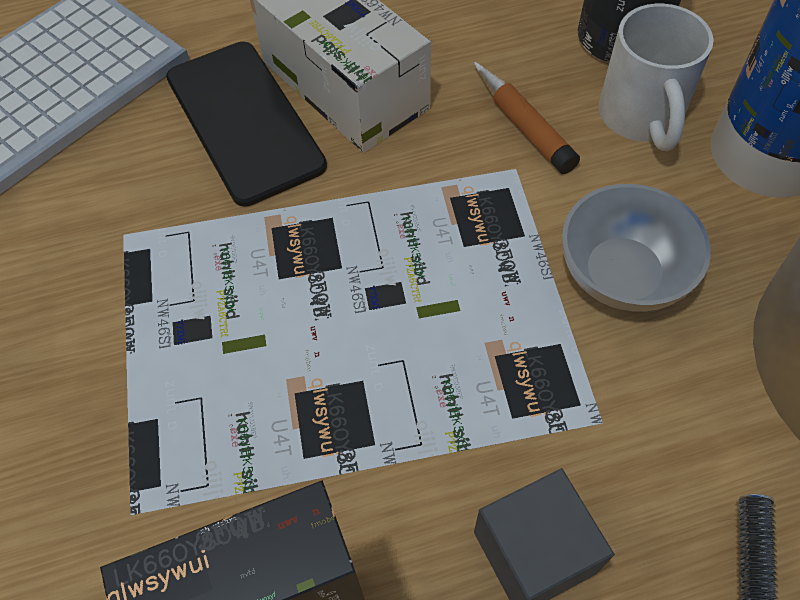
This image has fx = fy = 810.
* **the spot at (243, 33) observed depth (mm):** 695
* **the phone at (246, 123) observed depth (mm):** 632
* **the spot at (303, 258) observed depth (mm):** 577
* **the box at (348, 62) observed depth (mm):** 576
* **the spot at (565, 391) observed depth (mm):** 522
* **the mug at (653, 85) observed depth (mm):** 576
